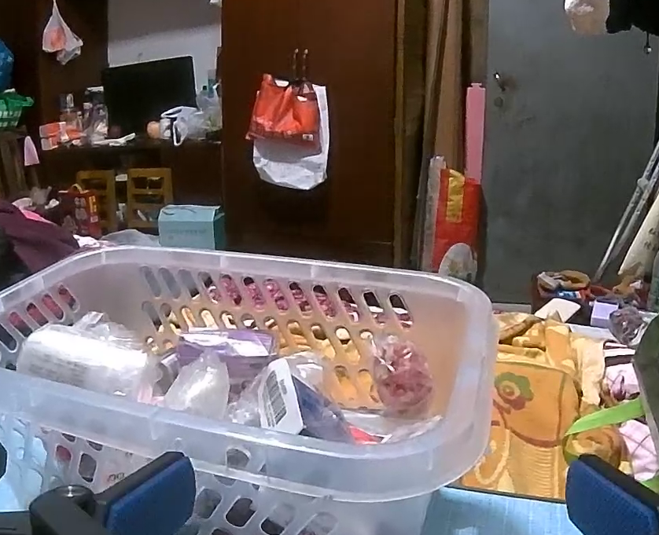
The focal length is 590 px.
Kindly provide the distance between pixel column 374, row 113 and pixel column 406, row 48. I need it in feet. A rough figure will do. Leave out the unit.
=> 1
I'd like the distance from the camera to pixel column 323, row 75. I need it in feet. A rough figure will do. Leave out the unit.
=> 8
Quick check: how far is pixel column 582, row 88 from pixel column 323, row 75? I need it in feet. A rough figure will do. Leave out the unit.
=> 4
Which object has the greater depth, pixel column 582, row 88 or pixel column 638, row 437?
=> pixel column 582, row 88
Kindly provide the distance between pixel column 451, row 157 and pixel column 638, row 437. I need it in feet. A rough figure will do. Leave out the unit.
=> 6
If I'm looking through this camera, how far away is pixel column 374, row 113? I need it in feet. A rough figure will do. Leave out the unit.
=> 8
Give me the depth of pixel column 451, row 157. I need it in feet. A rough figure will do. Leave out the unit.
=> 8
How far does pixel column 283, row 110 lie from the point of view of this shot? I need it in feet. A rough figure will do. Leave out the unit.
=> 8
